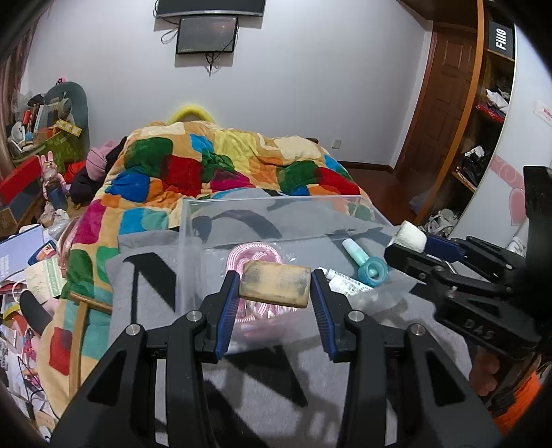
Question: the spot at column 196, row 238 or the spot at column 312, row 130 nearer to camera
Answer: The spot at column 196, row 238.

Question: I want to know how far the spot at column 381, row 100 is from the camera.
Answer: 1.65 m.

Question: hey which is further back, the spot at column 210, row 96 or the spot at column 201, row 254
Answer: The spot at column 210, row 96.

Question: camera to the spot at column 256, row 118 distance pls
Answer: 1.53 m.

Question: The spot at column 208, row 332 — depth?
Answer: 0.07 m.

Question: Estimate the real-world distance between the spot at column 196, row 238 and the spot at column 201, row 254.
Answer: 0.02 m.

